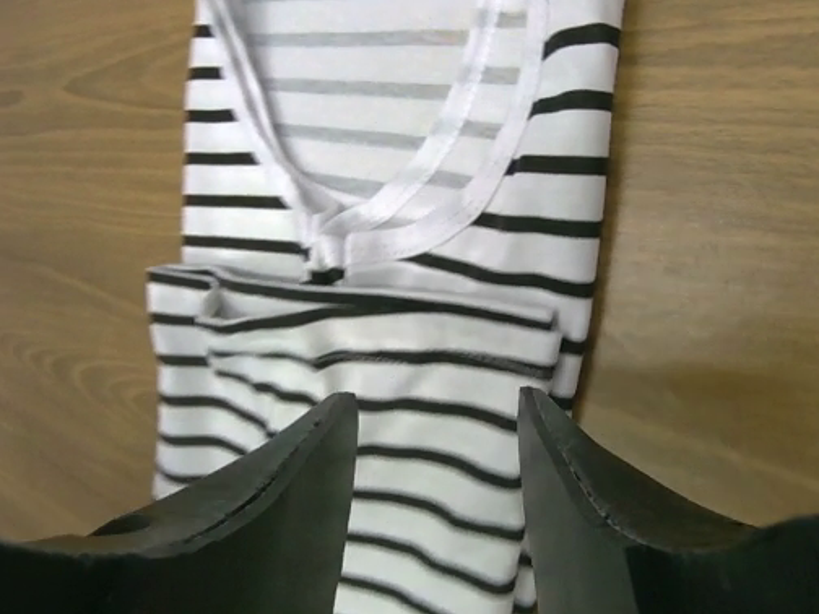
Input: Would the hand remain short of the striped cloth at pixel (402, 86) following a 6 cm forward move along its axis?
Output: Yes
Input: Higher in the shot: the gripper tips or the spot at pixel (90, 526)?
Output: The gripper tips
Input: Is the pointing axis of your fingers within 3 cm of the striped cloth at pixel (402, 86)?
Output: Yes
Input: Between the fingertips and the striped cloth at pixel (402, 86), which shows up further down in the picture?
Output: The fingertips
